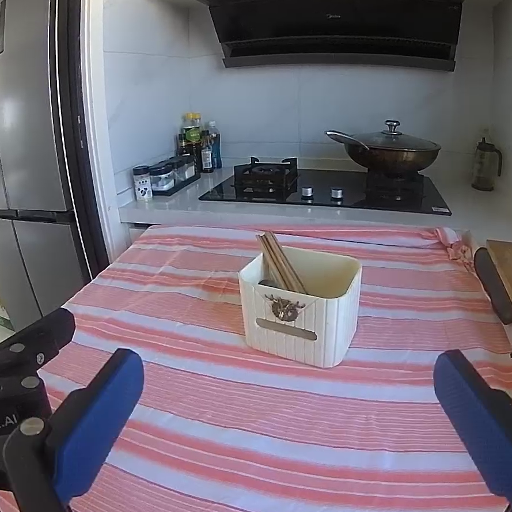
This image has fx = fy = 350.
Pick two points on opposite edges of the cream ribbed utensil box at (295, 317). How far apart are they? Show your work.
Real size ≈ 17.7 cm
Endpoints: (289, 358), (306, 250)
Size in the image = √((306 - 289)² + (358 - 250)²) = 109 px
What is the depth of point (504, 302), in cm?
52.7
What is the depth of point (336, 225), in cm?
86.8
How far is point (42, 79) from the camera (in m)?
0.844
